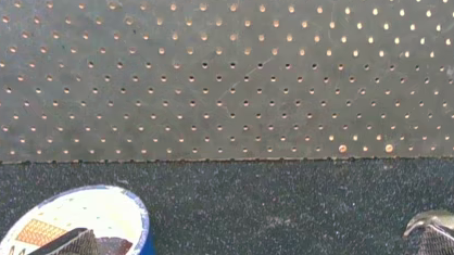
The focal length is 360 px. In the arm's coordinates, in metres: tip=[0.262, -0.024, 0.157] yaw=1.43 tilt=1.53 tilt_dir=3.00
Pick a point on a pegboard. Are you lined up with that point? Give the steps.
Pegboard: at (226, 42)
Going straight down, the gripper lands: below the picture
Error right in the picture ~ -0.034 m
Error up in the picture ~ 0.241 m
Picture right, in the arm's axes = (cos(yaw), sin(yaw)) = (cos(1.43), sin(1.43)) = (0.140, 0.990)
Picture up, in the arm's axes = (-sin(yaw), cos(yaw)) = (-0.990, 0.140)
Move = error right * picture right + error up * picture up = -0.034 * (0.140, 0.990) + 0.241 * (-0.990, 0.140) = (-0.243, 0.000) m
New position = tip + move = (0.262, -0.024) + (-0.243, 0.000) = (0.019, -0.024) m
Length of the move = sqrt((-0.243)**2 + 0.000**2) = 0.243 m
Lined up (within 0.02 m)? 0.243 >= 0.02, so no
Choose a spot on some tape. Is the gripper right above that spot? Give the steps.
Tape: at (103, 208)
Going straight down, the gripper lands: below the picture
Error right in the picture ~ -0.113 m
Error up in the picture ~ 0.122 m
Picture right, in the arm's axes = (cos(yaw), sin(yaw)) = (cos(1.43), sin(1.43)) = (0.140, 0.990)
Picture up, in the arm's axes = (-sin(yaw), cos(yaw)) = (-0.990, 0.140)
Move = error right * picture right + error up * picture up = -0.113 * (0.140, 0.990) + 0.122 * (-0.990, 0.140) = (-0.137, -0.095) m
New position = tip + move = (0.262, -0.024) + (-0.137, -0.095) = (0.125, -0.119) m
Length of the move = sqrt((-0.137)**2 + (-0.095)**2) = 0.167 m
Lined up (within 0.02 m)? 0.167 >= 0.02, so no
